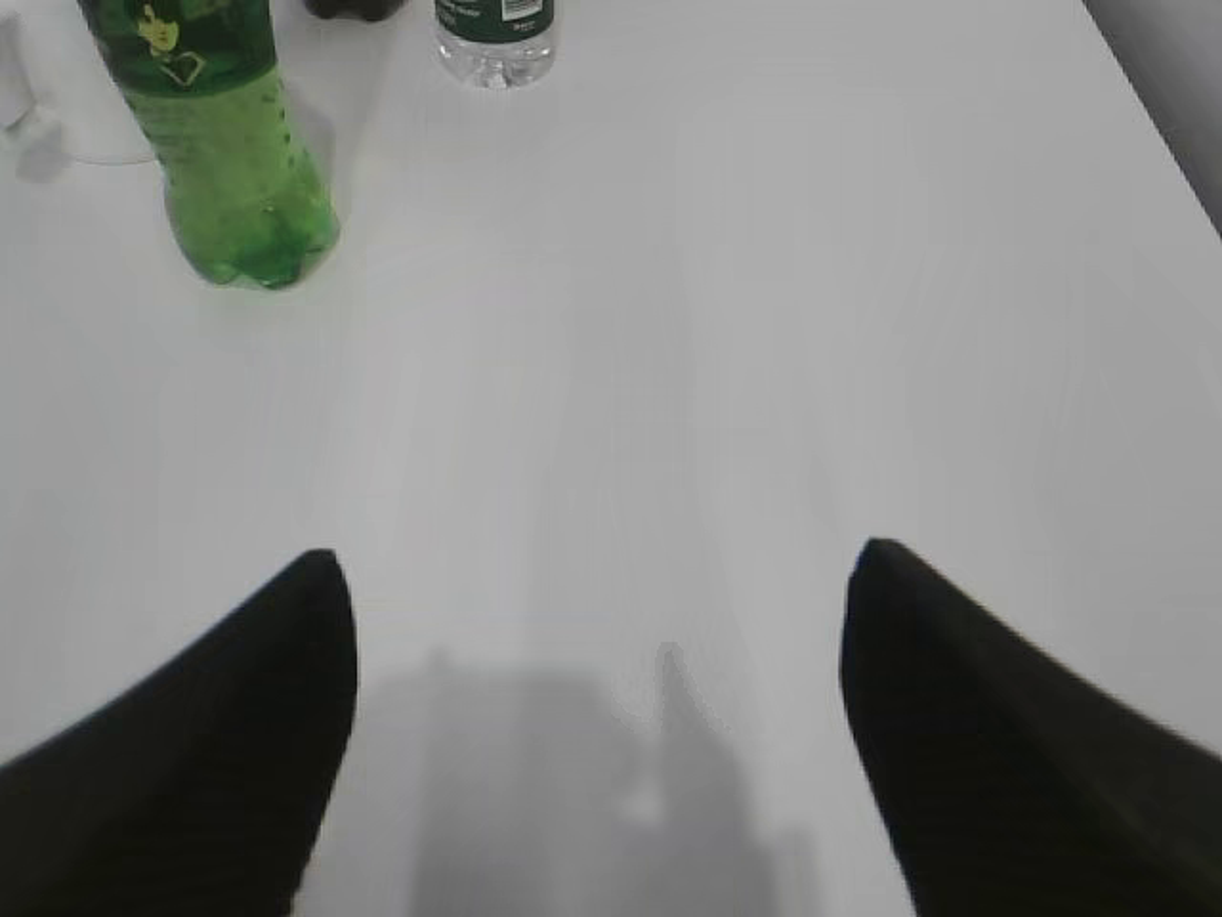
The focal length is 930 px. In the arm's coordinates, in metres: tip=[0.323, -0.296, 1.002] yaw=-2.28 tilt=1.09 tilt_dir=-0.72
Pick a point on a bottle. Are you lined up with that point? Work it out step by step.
Bottle: pixel (493, 42)
Spot straight below the gripper: (591, 901)
Gap right in the picture ≈ -0.040 m
Gap up in the picture ≈ 0.326 m
Picture right, in the arm's axes = (cos(yaw), sin(yaw)) = (cos(-2.28), sin(-2.28)) = (-0.651, -0.759)
Picture up, in the arm's axes = (-sin(yaw), cos(yaw)) = (0.759, -0.651)
Move = gap right × picture right + gap up × picture up = -0.040 × (-0.651, -0.759) + 0.326 × (0.759, -0.651) = (0.273, -0.182) m
Target = tip + move = (0.323, -0.296) + (0.273, -0.182) = (0.596, -0.478) m
Length of the move = √(0.273² + (-0.182)²) = 0.328 m
Lined up (within 0.02 m)? 0.328 ≥ 0.02, so no
